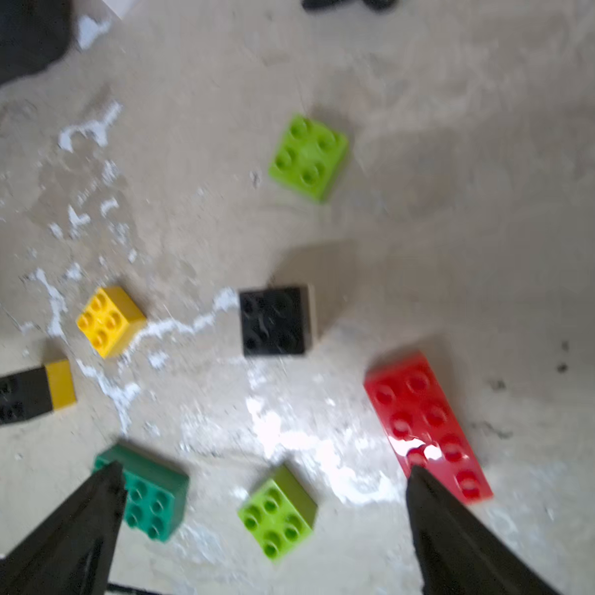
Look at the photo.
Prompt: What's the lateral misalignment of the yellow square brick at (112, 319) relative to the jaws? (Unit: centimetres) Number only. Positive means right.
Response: -9.4

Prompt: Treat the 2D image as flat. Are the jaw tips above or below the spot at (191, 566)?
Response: above

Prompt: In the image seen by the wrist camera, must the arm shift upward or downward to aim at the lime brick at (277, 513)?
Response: down

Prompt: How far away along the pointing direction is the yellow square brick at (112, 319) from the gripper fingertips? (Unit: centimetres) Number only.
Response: 12.1

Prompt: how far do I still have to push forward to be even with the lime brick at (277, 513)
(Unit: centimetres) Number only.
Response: 5.2

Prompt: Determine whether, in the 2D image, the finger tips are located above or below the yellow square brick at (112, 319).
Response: below

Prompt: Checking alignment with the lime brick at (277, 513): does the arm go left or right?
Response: right

